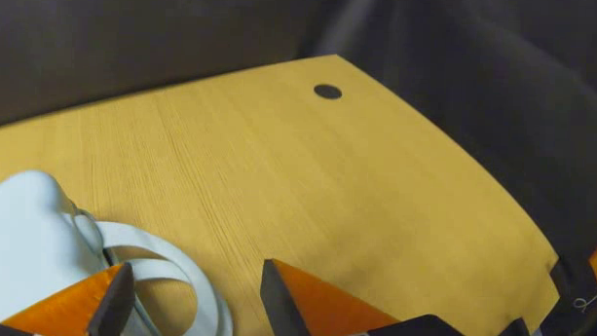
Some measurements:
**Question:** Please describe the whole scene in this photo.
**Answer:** A light yellowish wooden tabletop with a dark round spot near its far corner fills most of the view, with dark material behind and beside it. A pale, smooth object with a curved, handle-like loop stands at the lower left. Orange and black gripper fingers are visible along the bottom edge.

**Question:** please estimate depth for the worktop @ column 255, row 172
**Answer:** Seen from the camera, the worktop @ column 255, row 172 lies at a depth of 40.3 cm.

**Question:** Depth-wise, the spot at pixel column 443, row 161 or the spot at pixel column 299, row 282: which comes first?
**Answer:** Of the spot at pixel column 443, row 161 and the spot at pixel column 299, row 282, the lower depth value goes to the spot at pixel column 299, row 282.

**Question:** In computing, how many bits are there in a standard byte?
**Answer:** Eight bits.

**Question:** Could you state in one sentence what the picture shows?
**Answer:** The picture shows a pale object with a looped handle on a wooden tabletop, seen from behind a gripper with orange and black fingers.

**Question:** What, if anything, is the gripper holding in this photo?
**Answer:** The gripper does not appear to be holding anything.

